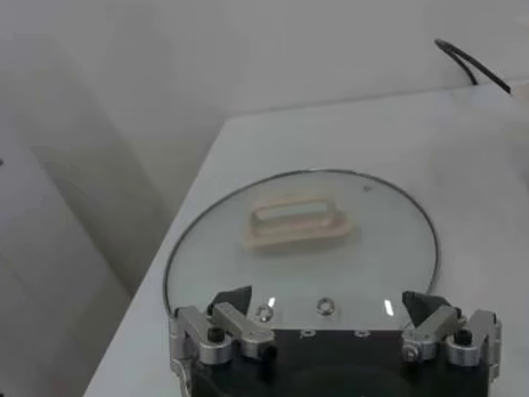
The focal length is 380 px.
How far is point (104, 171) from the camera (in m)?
0.77
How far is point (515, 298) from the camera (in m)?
0.32
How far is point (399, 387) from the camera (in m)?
0.13
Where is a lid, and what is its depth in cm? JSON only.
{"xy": [320, 236], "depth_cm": 36.4}
